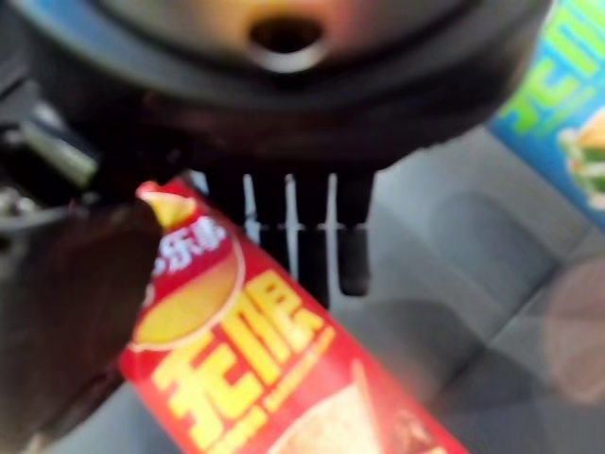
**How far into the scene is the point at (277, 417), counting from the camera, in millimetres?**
74

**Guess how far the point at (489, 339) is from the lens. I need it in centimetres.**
20

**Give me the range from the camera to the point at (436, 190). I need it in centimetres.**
23

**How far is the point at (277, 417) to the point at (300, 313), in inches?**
1

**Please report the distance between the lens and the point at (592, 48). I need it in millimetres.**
108

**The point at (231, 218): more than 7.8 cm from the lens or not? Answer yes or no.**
yes

